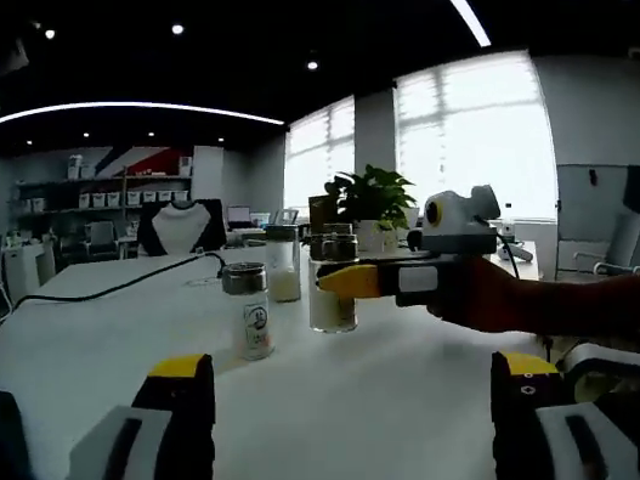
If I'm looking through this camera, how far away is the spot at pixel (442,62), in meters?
2.07 m.
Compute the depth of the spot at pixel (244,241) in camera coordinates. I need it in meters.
2.83 m.
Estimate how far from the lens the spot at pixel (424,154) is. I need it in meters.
2.44 m.
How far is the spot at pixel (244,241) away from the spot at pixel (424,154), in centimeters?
219 cm.
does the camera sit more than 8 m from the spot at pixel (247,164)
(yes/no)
No.
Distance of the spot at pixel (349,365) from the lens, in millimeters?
211 mm.
